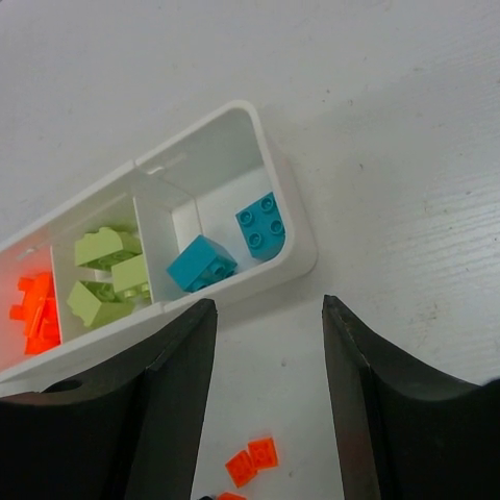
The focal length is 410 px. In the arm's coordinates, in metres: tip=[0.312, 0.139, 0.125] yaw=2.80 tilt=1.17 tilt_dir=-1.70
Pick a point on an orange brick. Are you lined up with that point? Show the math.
Orange brick: pixel (241, 468)
Where the gripper would land if it went straight down: (355, 323)
Error right in the picture: about -0.077 m
Error up in the picture: about -0.085 m
Picture right, in the arm's axes = (cos(yaw), sin(yaw)) = (cos(2.80), sin(2.80)) = (-0.942, 0.335)
Picture up, in the arm's axes = (-sin(yaw), cos(yaw)) = (-0.335, -0.942)
Move = error right * picture right + error up * picture up = -0.077 * (-0.942, 0.335) + (-0.085) * (-0.335, -0.942) = (0.101, 0.054) m
Goal = tip + move = (0.312, 0.139) + (0.101, 0.054) = (0.413, 0.193) m
Distance to move = sqrt(0.101^2 + 0.054^2) = 0.115 m
Lined up (within 0.02 m)? 0.115 >= 0.02, so no
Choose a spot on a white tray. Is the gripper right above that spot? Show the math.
White tray: pixel (184, 190)
Where the gripper would land if it went straight down: (355, 323)
Error right in the picture: about -0.110 m
Error up in the picture: about 0.096 m
Picture right, in the arm's axes = (cos(yaw), sin(yaw)) = (cos(2.80), sin(2.80)) = (-0.942, 0.335)
Picture up, in the arm's axes = (-sin(yaw), cos(yaw)) = (-0.335, -0.942)
Move = error right * picture right + error up * picture up = -0.110 * (-0.942, 0.335) + 0.096 * (-0.335, -0.942) = (0.071, -0.127) m
Goal = tip + move = (0.312, 0.139) + (0.071, -0.127) = (0.383, 0.012) m
Distance to move = sqrt(0.071^2 + (-0.127)^2) = 0.145 m
Lined up (within 0.02 m)? 0.145 >= 0.02, so no
